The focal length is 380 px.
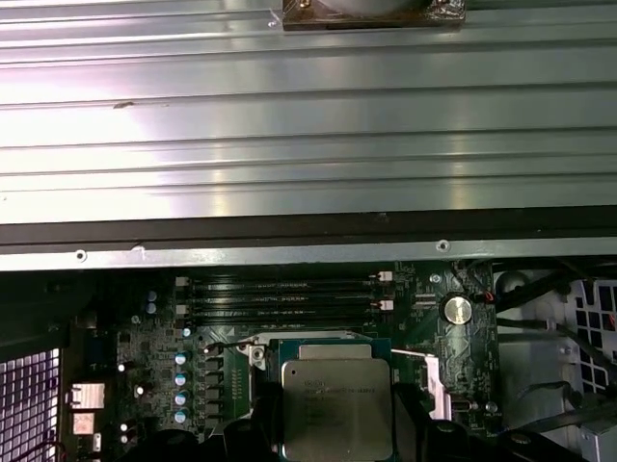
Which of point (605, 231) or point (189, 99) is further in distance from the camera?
point (189, 99)

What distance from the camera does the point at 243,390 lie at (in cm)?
28.2

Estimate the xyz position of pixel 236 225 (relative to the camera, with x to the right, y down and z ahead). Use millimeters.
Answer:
(-27, -4, 145)

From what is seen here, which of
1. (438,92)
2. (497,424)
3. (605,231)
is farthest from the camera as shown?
(438,92)

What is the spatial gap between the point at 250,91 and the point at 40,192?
0.206 meters

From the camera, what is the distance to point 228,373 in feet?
0.933

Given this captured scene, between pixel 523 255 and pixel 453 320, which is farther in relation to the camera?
pixel 453 320

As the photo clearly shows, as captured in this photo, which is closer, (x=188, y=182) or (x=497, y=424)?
(x=497, y=424)

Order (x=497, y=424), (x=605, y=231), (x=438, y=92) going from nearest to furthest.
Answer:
1. (x=605, y=231)
2. (x=497, y=424)
3. (x=438, y=92)

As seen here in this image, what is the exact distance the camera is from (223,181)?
328mm

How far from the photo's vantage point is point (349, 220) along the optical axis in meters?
0.143

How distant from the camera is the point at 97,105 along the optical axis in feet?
1.117

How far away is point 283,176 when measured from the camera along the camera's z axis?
1.072 ft

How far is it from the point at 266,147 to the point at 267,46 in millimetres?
93

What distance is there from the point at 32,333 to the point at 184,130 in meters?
0.197

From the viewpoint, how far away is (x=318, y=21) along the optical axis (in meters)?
0.331

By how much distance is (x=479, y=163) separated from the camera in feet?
1.054

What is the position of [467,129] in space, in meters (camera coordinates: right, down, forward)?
(0.136, -0.092, 0.324)

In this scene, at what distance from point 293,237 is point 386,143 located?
211 mm

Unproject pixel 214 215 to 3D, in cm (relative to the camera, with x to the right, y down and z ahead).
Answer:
(-7.9, -1.8, 32.5)

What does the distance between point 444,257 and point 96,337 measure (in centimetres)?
26.4

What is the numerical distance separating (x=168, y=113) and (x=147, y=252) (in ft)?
0.759

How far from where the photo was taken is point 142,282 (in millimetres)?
294
